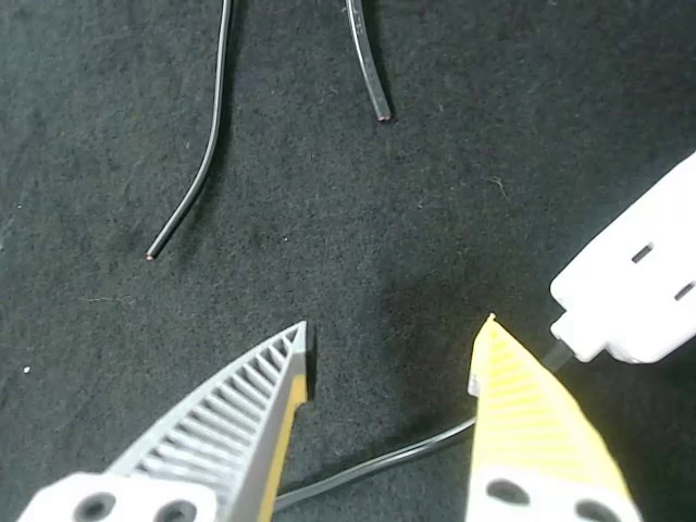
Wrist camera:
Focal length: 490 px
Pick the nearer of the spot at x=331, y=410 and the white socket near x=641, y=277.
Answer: It's the white socket near x=641, y=277.
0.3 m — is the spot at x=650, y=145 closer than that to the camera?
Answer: Yes.
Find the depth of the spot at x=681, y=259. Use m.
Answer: It's roughly 0.116 m from the lens.
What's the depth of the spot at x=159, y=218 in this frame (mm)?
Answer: Looks like 179 mm.
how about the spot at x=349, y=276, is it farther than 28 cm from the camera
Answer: No.
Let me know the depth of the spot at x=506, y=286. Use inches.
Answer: Its depth is about 5.7 in.
